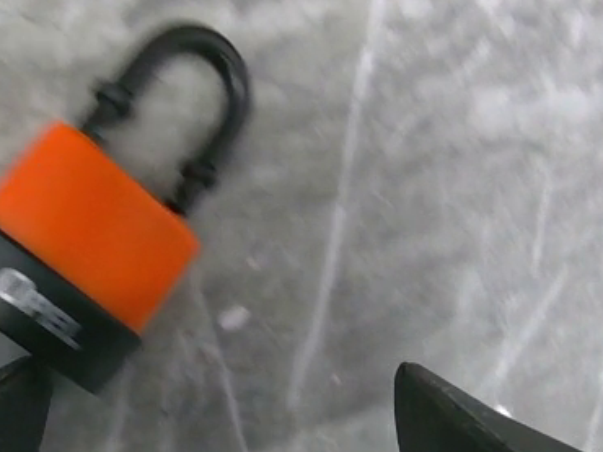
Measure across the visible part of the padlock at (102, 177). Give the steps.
True span ≈ 4.0 cm
Endpoints: (42, 134), (199, 246)
Apparent span = √((199 − 42)² + (246 − 134)²) = 193 px
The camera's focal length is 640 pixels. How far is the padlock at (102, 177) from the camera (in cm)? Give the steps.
Distance = focal length × true span ÷ apparent span = 640 × 4.0 ÷ 193 = 13.3 cm
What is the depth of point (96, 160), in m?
0.13
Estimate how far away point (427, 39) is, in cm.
17.7
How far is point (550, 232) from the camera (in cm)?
20.8
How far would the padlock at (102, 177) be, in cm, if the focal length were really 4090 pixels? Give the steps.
Distance = focal length × true span ÷ apparent span = 4090 × 4.0 ÷ 193 = 84.8 cm
